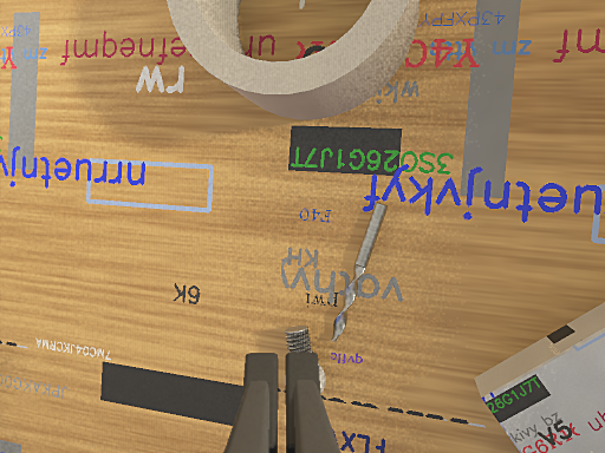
Could you estimate how far pixel (46, 309) is from the camera? Use a full sentence.
Relative to the camera, pixel (46, 309) sits at a depth of 10.3in.
What's the depth of pixel (194, 66) in this frame? Use a full sentence.
The range from the camera to pixel (194, 66) is 9.3in.
Not the pixel distance, the real one: how far is pixel (415, 139) from pixel (194, 66)? Use a full sentence.
As the crow flies, pixel (415, 139) to pixel (194, 66) is 4.7in.
whether pixel (415, 139) is farther from the viewer than pixel (99, 190)
no
How far is pixel (246, 330) from where the picture was taken? Use a full sentence.
The camera's distance to pixel (246, 330) comes out to 9.1in.
distance from pixel (157, 102) to pixel (99, 190)? Use a full sentence.
Measured in 3D, the distance from pixel (157, 102) to pixel (99, 190) is 2.3in.
Give the 3D distance separating pixel (46, 309) and pixel (244, 281). Use a full sentence.
The 3D distance between pixel (46, 309) and pixel (244, 281) comes to 4.8in.
Find the distance between pixel (157, 102) and the camera. Use a full sentence.
The depth at pixel (157, 102) is 9.5in.
